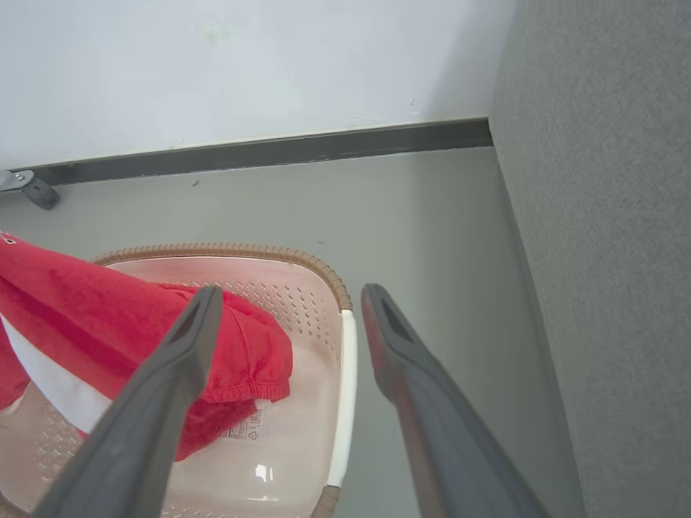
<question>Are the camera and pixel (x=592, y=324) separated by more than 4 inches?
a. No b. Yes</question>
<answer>b. Yes</answer>
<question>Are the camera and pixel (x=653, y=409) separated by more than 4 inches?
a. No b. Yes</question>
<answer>b. Yes</answer>
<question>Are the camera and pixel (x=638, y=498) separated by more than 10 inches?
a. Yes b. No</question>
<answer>b. No</answer>
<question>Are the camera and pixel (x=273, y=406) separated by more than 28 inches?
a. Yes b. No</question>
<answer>b. No</answer>
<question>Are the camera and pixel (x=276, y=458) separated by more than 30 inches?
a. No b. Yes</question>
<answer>a. No</answer>
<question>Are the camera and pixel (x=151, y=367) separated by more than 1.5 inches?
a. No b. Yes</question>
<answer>b. Yes</answer>
